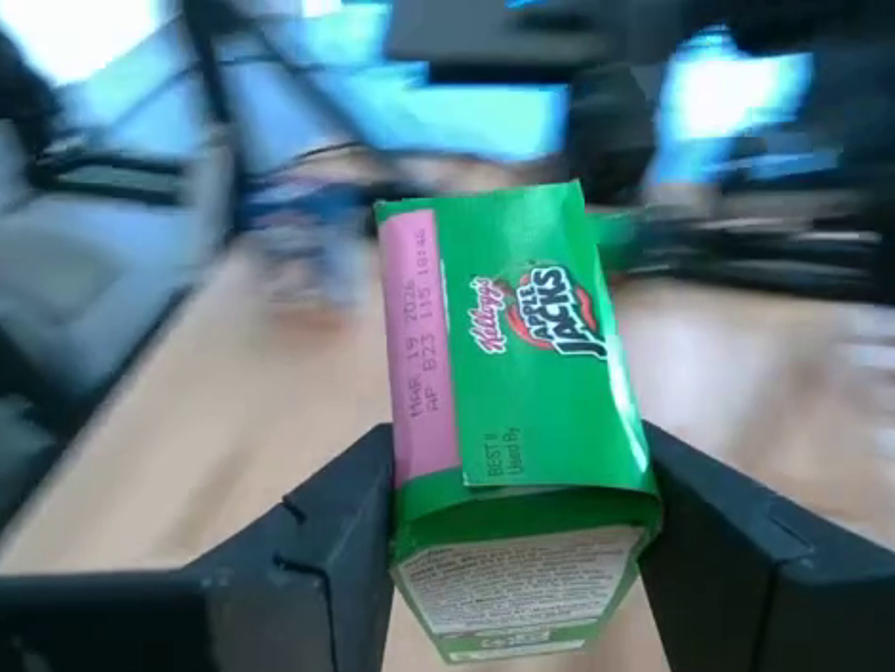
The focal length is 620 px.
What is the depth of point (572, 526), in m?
0.084
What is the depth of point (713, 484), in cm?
7.9
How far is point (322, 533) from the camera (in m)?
0.065
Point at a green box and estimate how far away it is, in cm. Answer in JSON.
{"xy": [526, 532], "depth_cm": 8.4}
